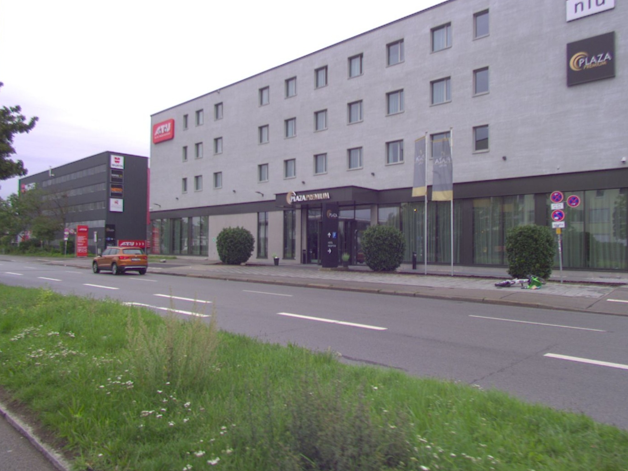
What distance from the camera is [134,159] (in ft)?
188

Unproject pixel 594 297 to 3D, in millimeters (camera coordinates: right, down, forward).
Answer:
(8459, 1828, 13485)

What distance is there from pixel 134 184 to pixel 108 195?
3585 millimetres

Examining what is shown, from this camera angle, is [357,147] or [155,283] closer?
[155,283]

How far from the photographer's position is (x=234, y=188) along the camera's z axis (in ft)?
131

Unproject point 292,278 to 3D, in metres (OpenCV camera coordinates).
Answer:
(-1.07, 2.07, 22.74)

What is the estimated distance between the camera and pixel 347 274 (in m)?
23.5

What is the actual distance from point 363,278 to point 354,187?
770 cm

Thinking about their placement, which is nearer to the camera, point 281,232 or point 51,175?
point 281,232

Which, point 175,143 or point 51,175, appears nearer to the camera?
point 175,143

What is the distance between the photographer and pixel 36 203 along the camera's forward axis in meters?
61.4

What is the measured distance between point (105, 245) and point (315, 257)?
1165 inches

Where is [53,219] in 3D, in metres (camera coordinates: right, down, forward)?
(-32.26, -1.92, 57.17)

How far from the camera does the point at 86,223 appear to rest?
193ft

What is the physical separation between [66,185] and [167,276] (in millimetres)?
46025

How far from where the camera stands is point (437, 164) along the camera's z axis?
72.3 feet

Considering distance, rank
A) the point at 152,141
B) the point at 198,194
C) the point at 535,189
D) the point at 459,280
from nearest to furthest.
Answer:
the point at 459,280 → the point at 535,189 → the point at 198,194 → the point at 152,141

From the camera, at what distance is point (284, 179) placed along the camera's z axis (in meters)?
35.6

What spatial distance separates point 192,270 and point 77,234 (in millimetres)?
29219

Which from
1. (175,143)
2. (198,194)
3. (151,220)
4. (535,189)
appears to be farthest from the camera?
(151,220)

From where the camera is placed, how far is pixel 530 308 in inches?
489

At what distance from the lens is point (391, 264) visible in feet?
75.9

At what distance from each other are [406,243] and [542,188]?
7238 millimetres
